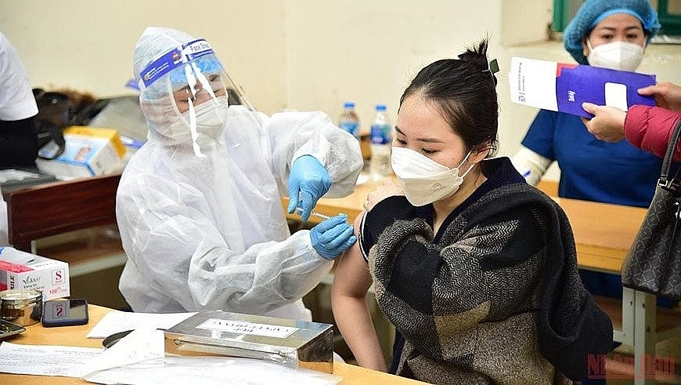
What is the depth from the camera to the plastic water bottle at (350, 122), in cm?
398.2
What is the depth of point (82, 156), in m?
2.932
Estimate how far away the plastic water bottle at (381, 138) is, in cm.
361.1
